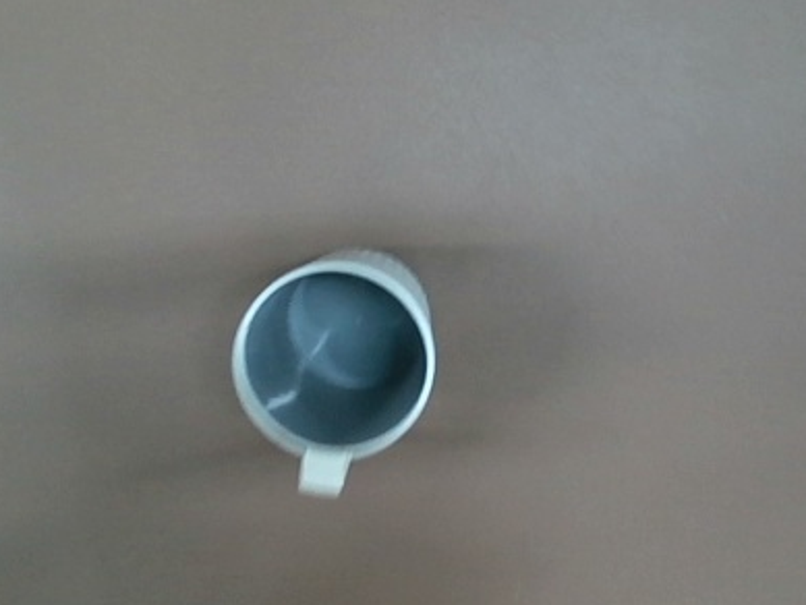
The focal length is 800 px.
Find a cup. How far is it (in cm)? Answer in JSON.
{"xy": [334, 342], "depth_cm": 42.3}
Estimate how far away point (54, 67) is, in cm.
39.6
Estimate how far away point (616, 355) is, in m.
0.425
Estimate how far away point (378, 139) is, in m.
0.403
